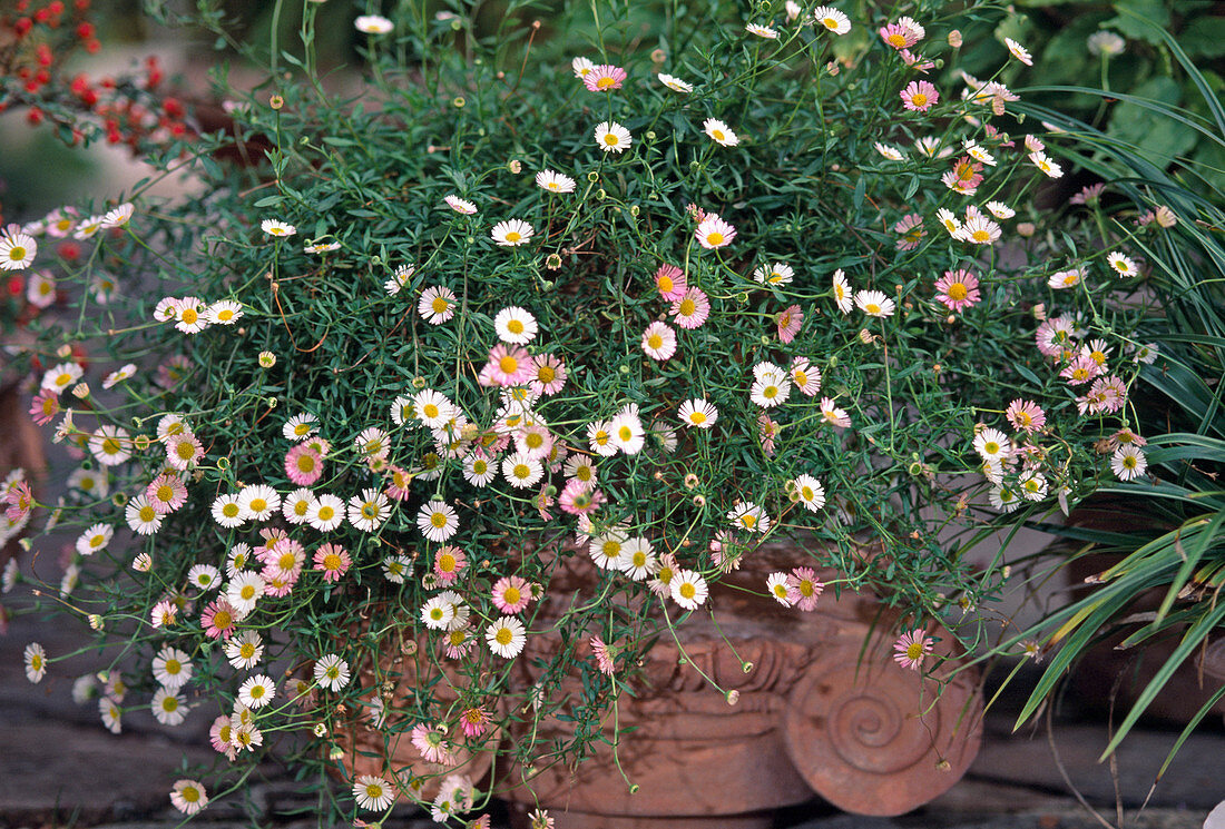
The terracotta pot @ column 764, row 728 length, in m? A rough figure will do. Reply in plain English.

Taking its longest dimension, the terracotta pot @ column 764, row 728 measures about 0.29 m.

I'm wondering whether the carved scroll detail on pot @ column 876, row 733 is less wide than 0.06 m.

No

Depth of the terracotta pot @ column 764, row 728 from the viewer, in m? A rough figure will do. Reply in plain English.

The range from the camera to the terracotta pot @ column 764, row 728 is 0.55 m.

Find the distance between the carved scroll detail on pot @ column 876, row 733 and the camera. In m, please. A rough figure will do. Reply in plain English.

The distance from the camera to the carved scroll detail on pot @ column 876, row 733 is 0.55 m.

